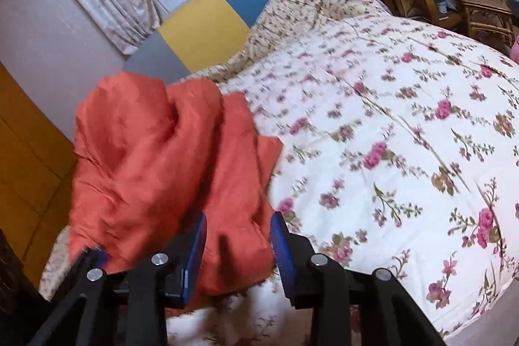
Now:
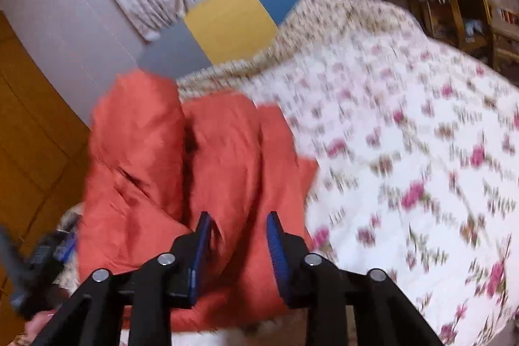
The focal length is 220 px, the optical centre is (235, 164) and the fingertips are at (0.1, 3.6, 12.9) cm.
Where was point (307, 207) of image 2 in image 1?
[271, 183]
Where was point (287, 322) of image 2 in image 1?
[256, 293]
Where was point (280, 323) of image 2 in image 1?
[249, 296]
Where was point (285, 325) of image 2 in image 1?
[254, 296]
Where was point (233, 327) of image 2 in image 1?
[208, 306]
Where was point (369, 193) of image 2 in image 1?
[331, 160]
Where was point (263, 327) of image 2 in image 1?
[233, 302]
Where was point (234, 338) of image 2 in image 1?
[208, 317]
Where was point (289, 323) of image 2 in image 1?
[258, 294]
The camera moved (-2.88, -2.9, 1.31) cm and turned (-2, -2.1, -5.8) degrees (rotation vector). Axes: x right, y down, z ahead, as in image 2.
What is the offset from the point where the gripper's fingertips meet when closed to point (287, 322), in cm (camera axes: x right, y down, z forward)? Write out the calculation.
Match in image 1: (256, 293)
Lens distortion: too large to triangulate
Depth ≈ 13.7 cm
Right of the camera ≈ 4.1 cm
Down from the camera ≈ 12.4 cm
From the fingertips = (right, down, depth) - fingertips = (4.1, 12.4, 13.7) - (0.1, 3.6, 12.9) = (4.0, 8.8, 0.8) cm
Would the fingertips close on that exact spot? no
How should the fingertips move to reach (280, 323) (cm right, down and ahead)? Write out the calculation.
Match in image 1: (249, 296)
Lens distortion: too large to triangulate
Depth ≈ 13.9 cm
Right of the camera ≈ 3.5 cm
Down from the camera ≈ 12.7 cm
From the fingertips = (right, down, depth) - fingertips = (3.5, 12.7, 13.9) - (0.1, 3.6, 12.9) = (3.4, 9.1, 1.0) cm
Would the fingertips close on that exact spot? no
